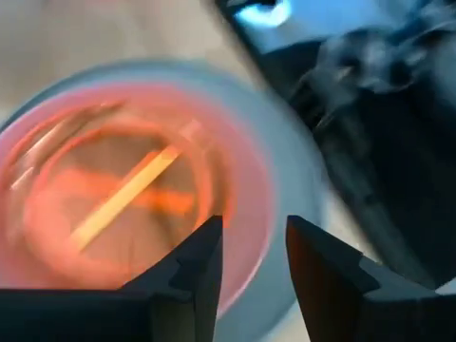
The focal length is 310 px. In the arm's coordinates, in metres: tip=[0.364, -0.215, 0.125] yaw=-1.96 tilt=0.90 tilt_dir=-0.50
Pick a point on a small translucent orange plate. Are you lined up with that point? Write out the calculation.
Small translucent orange plate: at (108, 190)
Spot straight below the gripper: (213, 294)
Error right in the image: about -0.080 m
Error up in the image: about 0.063 m
Image right, in the arm's axes = (cos(yaw), sin(yaw)) = (cos(-1.96), sin(-1.96)) = (-0.379, -0.925)
Image up, in the arm's axes = (-sin(yaw), cos(yaw)) = (0.925, -0.379)
Move = error right * image right + error up * image up = -0.080 * (-0.379, -0.925) + 0.063 * (0.925, -0.379) = (0.089, 0.050) m
New position = tip + move = (0.364, -0.215) + (0.089, 0.050) = (0.453, -0.165) m
Distance to move = sqrt(0.089^2 + 0.050^2) = 0.102 m
Lined up (within 0.02 m)? 0.102 >= 0.02, so no
